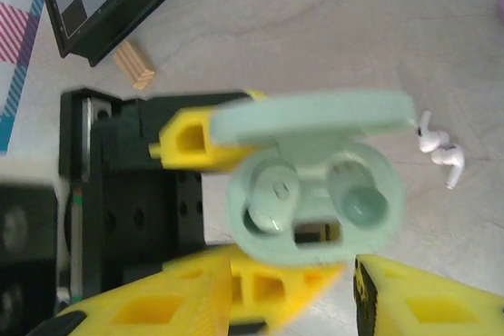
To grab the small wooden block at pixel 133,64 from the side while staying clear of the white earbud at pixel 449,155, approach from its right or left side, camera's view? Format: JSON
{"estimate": "left"}
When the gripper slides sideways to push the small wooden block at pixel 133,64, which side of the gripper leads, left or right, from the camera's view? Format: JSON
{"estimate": "left"}
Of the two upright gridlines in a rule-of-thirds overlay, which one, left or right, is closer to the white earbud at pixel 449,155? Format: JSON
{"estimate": "right"}
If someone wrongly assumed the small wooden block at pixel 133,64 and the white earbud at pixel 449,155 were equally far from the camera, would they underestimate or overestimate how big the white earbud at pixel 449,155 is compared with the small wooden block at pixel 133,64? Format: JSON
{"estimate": "overestimate"}
